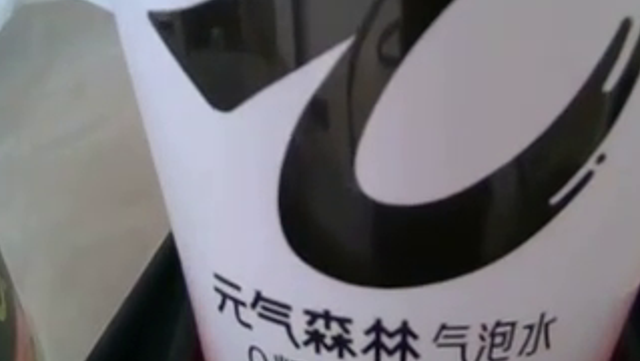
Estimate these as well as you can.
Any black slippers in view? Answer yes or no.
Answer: no
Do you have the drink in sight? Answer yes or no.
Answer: yes
